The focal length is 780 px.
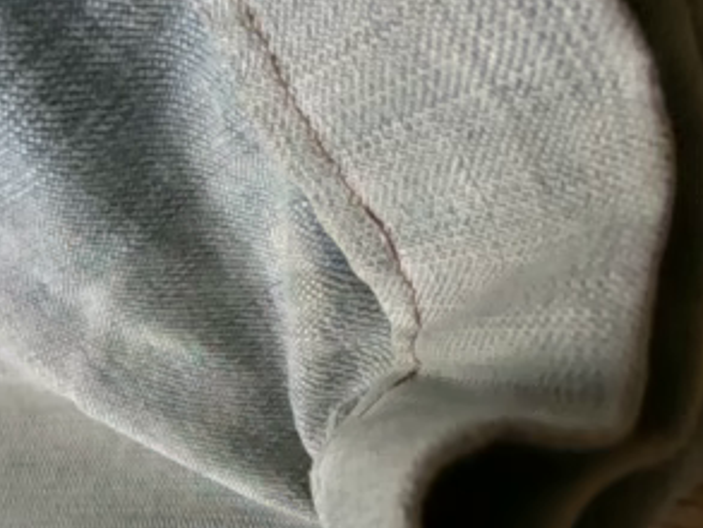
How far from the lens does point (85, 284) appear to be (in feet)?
0.390

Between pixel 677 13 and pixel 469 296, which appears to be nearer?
pixel 677 13

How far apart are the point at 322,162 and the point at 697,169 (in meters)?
0.037

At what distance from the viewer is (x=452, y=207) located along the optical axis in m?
0.071

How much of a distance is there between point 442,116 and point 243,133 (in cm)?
2.8

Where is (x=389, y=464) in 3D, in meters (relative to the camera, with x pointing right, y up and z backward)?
(0.004, -0.018, -0.070)

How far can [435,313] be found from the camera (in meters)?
0.080

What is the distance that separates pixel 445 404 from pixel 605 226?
0.077 feet

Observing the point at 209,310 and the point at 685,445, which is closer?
the point at 685,445

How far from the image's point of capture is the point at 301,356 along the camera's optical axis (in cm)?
9.8

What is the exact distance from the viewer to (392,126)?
0.230 feet

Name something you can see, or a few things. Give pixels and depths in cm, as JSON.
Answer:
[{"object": "denim shorts", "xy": [87, 162], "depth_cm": 10.3}]

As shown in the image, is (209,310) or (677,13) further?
(209,310)

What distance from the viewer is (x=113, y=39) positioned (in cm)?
9.2

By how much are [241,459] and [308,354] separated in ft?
0.080

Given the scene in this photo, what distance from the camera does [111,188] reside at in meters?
0.104

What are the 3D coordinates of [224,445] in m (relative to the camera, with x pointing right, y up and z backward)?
(-0.017, -0.025, -0.112)

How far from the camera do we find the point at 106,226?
10.9cm
